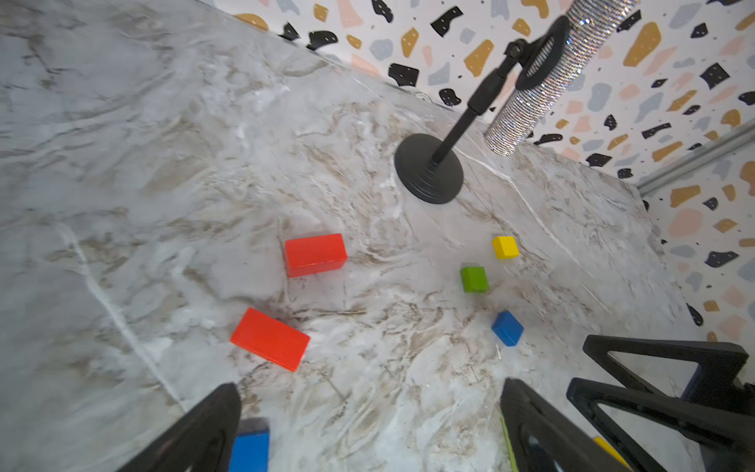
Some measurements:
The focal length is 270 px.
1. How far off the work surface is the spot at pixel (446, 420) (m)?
0.000 metres
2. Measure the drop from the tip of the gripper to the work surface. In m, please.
0.184 metres
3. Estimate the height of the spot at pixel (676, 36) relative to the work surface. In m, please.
0.205 metres
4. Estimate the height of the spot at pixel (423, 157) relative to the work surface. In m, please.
0.020 metres
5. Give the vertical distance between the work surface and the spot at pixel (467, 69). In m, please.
0.050 metres
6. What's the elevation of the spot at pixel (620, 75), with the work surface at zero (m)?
0.139 metres
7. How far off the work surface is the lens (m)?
0.284 metres
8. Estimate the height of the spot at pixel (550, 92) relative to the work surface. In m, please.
0.179 metres
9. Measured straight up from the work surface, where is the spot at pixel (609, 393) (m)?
0.167 metres
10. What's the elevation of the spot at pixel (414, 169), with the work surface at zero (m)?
0.018 metres
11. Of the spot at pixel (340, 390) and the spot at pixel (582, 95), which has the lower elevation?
the spot at pixel (340, 390)
